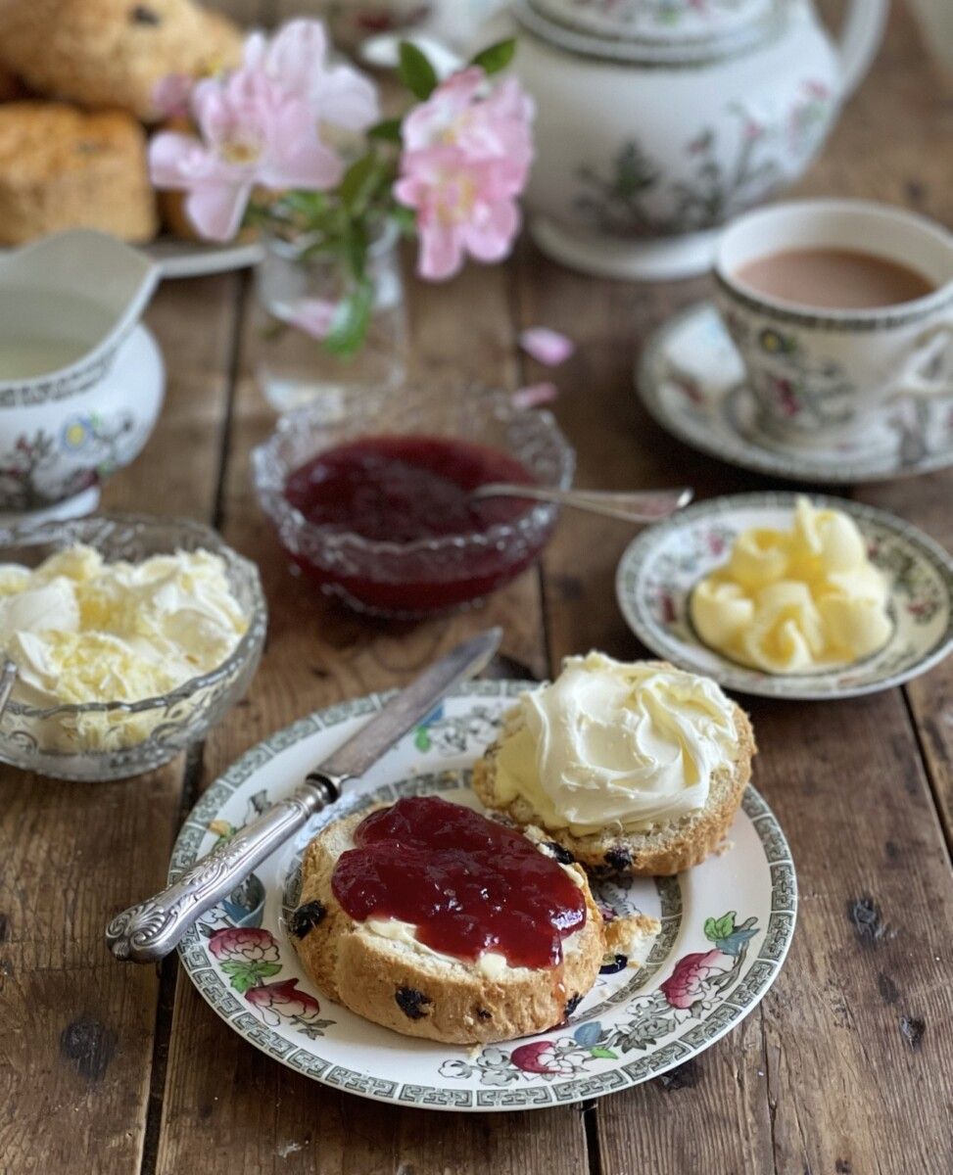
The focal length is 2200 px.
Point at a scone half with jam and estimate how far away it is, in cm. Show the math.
Pixel: (446, 924)
Edge pixels: (302, 885), (598, 964)
Size in the image = √((598 - 302)² + (964 - 885)²) = 306 px
True size ≈ 8.3 cm
Depth = focal length · true size / size in the image = 2200 · 8.3 / 306 = 59.7 cm
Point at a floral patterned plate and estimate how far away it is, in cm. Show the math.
Pixel: (531, 1071)
Edge pixels: (169, 874), (771, 977)
Size in the image = √((771 - 169)² + (977 - 874)²) = 611 px
True size ≈ 16.9 cm
Depth = focal length · true size / size in the image = 2200 · 16.9 / 611 = 60.9 cm
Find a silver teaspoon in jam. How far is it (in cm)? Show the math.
Pixel: (598, 500)
Edge pixels: (474, 492), (686, 505)
Size in the image = √((686 - 474)² + (505 - 492)²) = 212 px
True size ≈ 7.4 cm
Depth = focal length · true size / size in the image = 2200 · 7.4 / 212 = 76.8 cm
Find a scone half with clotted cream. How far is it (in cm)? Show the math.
Pixel: (622, 765)
Edge pixels: (478, 760), (748, 772)
Size in the image = √((748 - 478)² + (772 - 760)²) = 270 px
True size ≈ 7.9 cm
Depth = focal length · true size / size in the image = 2200 · 7.9 / 270 = 64.4 cm
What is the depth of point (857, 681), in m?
0.71
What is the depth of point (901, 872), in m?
0.67
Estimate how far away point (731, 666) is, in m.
0.73
